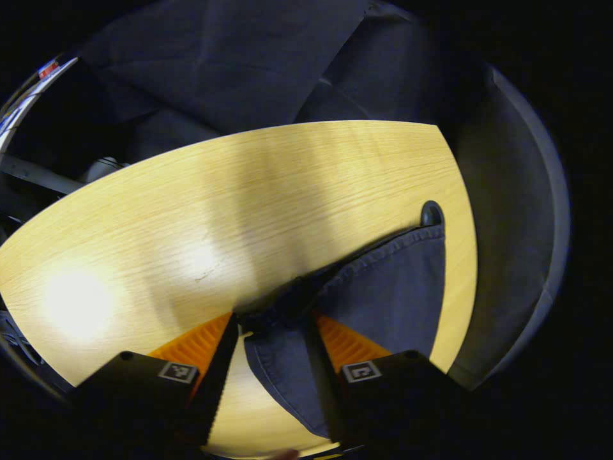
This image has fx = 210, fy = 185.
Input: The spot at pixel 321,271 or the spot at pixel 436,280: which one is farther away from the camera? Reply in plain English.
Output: It would be the spot at pixel 436,280.
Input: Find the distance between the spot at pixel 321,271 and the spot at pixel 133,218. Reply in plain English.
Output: I'd say 158 mm.
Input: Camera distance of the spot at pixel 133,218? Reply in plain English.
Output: Somewhere near 114 mm.
